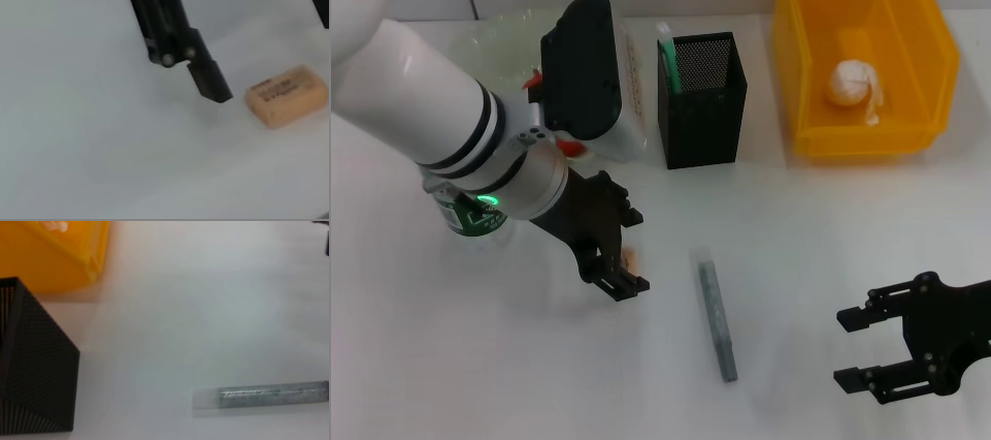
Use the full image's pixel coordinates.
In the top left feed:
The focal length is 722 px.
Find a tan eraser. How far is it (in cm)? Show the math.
Position in the image: (288, 93)
Edge pixels: (253, 112), (323, 81)
Apparent size = √((323 − 253)² + (112 − 81)²) = 77 px
True size ≈ 3.5 cm
Distance from the camera = focal length × true size ÷ apparent size = 722 × 3.5 ÷ 77 = 32.8 cm
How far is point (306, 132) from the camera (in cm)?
33.8
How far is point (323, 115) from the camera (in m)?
0.343
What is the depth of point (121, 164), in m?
0.352
